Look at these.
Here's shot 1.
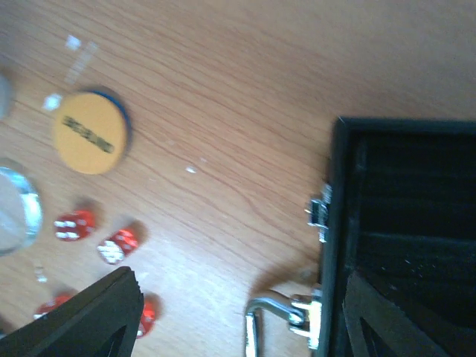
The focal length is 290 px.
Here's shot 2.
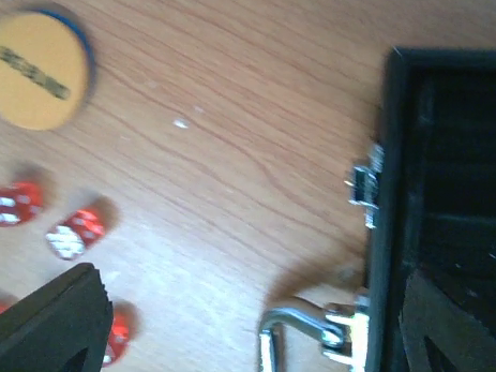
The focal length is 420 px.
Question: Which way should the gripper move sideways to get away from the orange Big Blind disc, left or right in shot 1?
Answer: right

